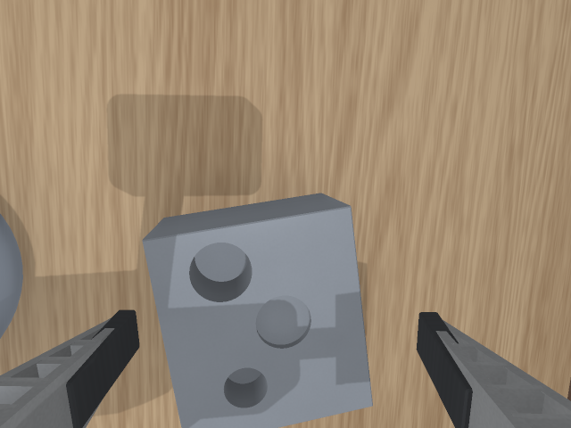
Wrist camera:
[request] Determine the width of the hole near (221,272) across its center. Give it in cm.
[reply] 2
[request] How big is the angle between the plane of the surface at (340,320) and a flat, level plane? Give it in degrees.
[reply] 0
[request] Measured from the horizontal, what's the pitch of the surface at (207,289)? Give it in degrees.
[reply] 90
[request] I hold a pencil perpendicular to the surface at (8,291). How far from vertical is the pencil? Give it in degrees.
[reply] 88
